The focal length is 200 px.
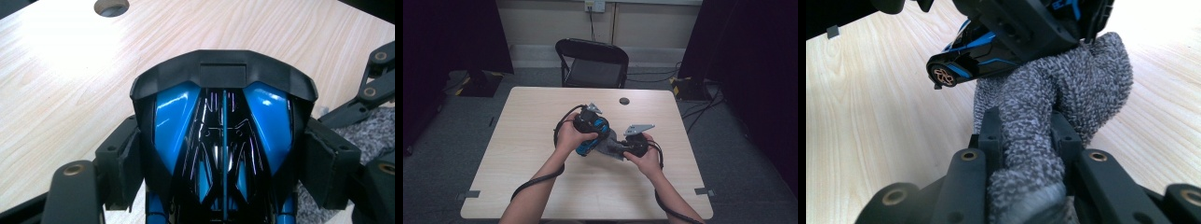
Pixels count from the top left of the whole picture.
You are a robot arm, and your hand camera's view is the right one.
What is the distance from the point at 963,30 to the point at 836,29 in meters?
0.433

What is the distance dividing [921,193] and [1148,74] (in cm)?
24.6

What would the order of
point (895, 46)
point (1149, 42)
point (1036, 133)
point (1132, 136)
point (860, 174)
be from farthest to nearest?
point (895, 46)
point (1149, 42)
point (860, 174)
point (1132, 136)
point (1036, 133)

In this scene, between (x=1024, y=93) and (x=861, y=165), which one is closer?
(x=1024, y=93)

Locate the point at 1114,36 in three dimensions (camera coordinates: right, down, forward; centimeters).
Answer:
(5.4, -3.7, 9.9)

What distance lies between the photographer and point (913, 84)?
267 millimetres

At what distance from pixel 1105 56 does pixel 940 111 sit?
0.600ft

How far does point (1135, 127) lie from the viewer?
0.599 feet

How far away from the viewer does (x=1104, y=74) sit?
93mm

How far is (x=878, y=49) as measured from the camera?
13.20 inches

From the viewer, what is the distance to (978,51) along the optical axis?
0.402ft

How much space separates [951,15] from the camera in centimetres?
36.3

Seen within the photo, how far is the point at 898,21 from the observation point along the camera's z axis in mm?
384

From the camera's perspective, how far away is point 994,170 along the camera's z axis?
0.245 feet

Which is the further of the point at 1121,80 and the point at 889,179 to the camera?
the point at 889,179

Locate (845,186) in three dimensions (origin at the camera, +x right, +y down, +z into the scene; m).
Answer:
(-0.152, 0.072, 0.194)

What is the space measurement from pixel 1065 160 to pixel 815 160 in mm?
270
